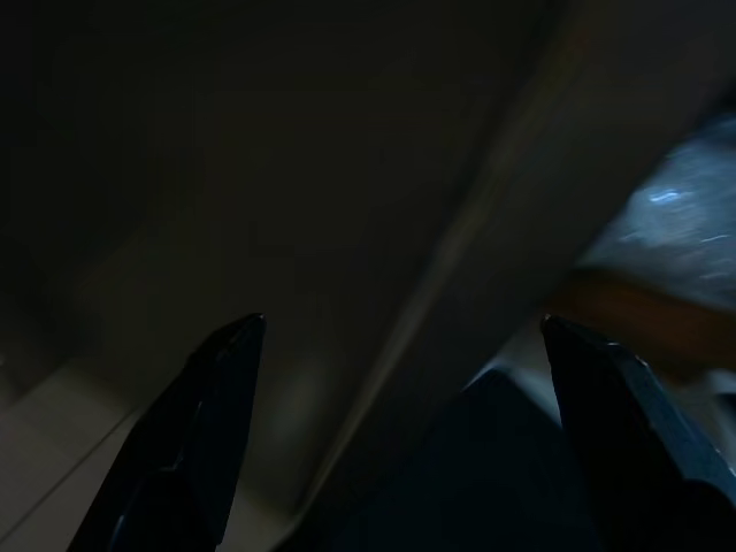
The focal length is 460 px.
Work out how far the spot at pixel [616, 366] is from the camera's viewpoint.

In camera coordinates, the spot at pixel [616, 366] has a depth of 0.080 m.

Work out how far the spot at pixel [207, 414] is from the camera's viewpoint.

In camera coordinates, the spot at pixel [207, 414] has a depth of 0.075 m.

Work out how far the spot at pixel [225, 498] is from the camera's viewpoint.

In camera coordinates, the spot at pixel [225, 498] has a depth of 0.084 m.

